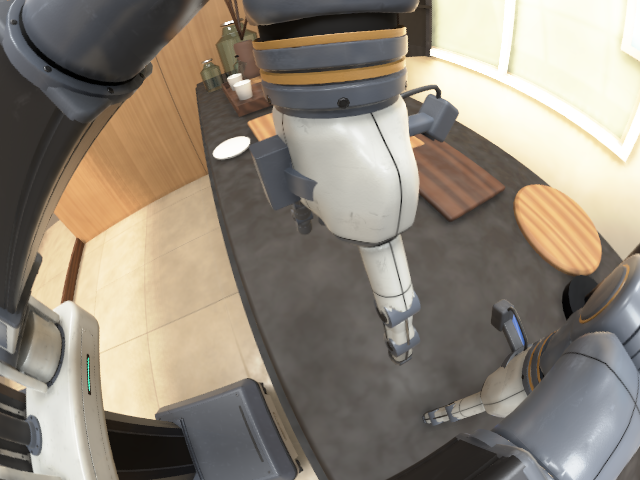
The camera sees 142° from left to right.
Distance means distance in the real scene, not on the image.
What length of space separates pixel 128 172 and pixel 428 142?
243.3 cm

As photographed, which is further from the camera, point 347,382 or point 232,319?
point 232,319

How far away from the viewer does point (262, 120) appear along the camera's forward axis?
77.7 centimetres

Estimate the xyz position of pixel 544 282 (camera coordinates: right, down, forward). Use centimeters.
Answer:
(39.8, 7.5, 33.2)

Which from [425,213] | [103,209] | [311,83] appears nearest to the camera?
[311,83]

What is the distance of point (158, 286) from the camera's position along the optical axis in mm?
1546

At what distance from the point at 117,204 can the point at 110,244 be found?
40.1cm

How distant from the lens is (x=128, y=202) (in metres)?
2.047

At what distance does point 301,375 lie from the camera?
0.316 meters

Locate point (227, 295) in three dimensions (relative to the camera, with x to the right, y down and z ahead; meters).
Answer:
(-0.550, 0.330, 1.446)

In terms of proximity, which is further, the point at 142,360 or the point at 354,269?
the point at 142,360

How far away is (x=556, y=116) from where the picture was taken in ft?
2.252

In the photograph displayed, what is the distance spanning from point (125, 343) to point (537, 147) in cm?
262.1

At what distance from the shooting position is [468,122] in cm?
120.5

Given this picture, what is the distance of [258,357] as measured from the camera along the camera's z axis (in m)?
1.194

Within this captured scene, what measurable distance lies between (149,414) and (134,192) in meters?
1.956

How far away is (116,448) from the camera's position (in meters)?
0.387

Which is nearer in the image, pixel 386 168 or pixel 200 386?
pixel 386 168

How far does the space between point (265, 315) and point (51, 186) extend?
34.7 centimetres

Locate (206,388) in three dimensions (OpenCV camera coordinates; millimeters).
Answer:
(-591, 773, 1100)

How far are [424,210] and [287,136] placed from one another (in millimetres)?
432

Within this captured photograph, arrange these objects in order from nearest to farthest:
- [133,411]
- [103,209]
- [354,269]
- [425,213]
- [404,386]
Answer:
1. [404,386]
2. [354,269]
3. [425,213]
4. [133,411]
5. [103,209]

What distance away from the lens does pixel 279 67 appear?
6.9 cm
